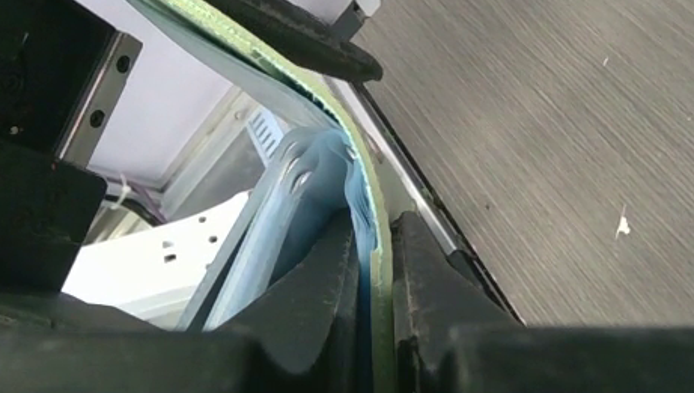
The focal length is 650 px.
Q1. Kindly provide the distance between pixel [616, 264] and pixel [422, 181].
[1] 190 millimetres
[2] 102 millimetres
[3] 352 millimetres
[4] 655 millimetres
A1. [1]

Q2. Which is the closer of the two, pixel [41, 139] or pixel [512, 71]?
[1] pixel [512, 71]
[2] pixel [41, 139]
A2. [2]

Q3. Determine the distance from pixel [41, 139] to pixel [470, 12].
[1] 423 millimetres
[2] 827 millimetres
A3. [1]

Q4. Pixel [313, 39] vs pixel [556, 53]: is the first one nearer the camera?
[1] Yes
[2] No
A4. [1]

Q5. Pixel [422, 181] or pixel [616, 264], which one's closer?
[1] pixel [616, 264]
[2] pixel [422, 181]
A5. [1]

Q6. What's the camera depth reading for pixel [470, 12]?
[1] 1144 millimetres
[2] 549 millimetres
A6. [2]

